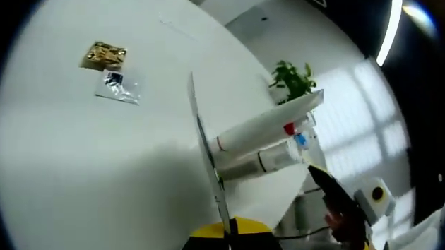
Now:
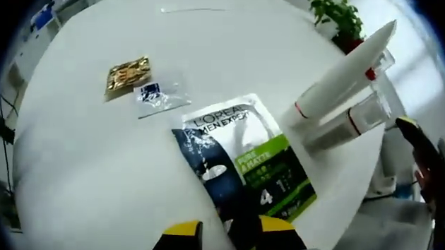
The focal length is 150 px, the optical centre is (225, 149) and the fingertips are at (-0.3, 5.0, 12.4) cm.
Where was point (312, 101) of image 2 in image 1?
[232, 137]
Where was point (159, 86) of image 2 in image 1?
[122, 79]
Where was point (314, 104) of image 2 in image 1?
[233, 140]
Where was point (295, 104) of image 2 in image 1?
[217, 137]
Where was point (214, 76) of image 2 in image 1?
[165, 93]
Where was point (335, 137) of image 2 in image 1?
[243, 170]
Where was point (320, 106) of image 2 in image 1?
[238, 143]
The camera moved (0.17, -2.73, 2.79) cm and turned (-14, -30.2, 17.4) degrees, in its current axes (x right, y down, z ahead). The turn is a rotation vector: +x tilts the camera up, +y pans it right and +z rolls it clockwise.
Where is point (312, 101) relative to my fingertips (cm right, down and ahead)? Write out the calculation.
Same point in image 1: (232, 137)
Lens distortion: too large to triangulate
Depth by eye ≈ 13.7 cm
Right of the camera ≈ 9.4 cm
Down from the camera ≈ -5.2 cm
From the fingertips = (right, down, depth) - fingertips = (9.4, -5.2, 13.7) - (-0.3, 5.0, 12.4) = (9.7, -10.2, 1.3) cm
Between the fingers? no
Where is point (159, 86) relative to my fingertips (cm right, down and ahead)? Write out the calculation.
Same point in image 1: (122, 79)
Lens distortion: too large to triangulate
Depth by eye ≈ 15.8 cm
Right of the camera ≈ -8.0 cm
Down from the camera ≈ -7.6 cm
From the fingertips = (right, down, depth) - fingertips = (-8.0, -7.6, 15.8) - (-0.3, 5.0, 12.4) = (-7.7, -12.6, 3.4) cm
Between the fingers? no
